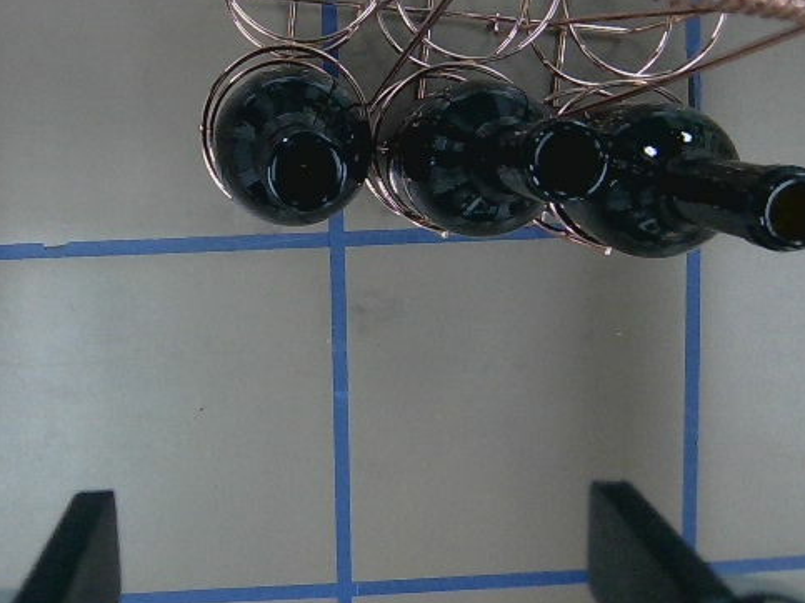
**Question:** What lateral and vertical jog brings the TCP onto the line toward the bottle near [292, 139]? Tell me briefly.
**Answer:** Slide 1.2 centimeters to the left and 7.6 centimeters up.

**Question:** how far in front of the tool tip is the bottle near [292, 139], along the approach
Tell me briefly.
**Answer:** 8.9 centimeters forward.

